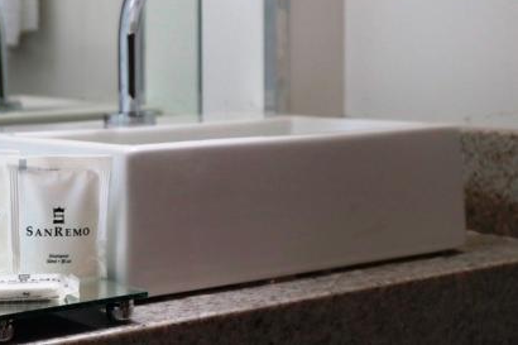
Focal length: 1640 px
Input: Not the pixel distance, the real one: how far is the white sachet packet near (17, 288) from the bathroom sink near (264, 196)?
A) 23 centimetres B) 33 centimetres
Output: A)
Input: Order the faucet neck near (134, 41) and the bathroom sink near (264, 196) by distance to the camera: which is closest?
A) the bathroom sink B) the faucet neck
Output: A)
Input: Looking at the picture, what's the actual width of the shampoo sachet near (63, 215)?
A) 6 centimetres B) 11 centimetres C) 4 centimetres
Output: A)
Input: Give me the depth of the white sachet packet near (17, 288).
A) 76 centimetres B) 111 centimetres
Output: B)
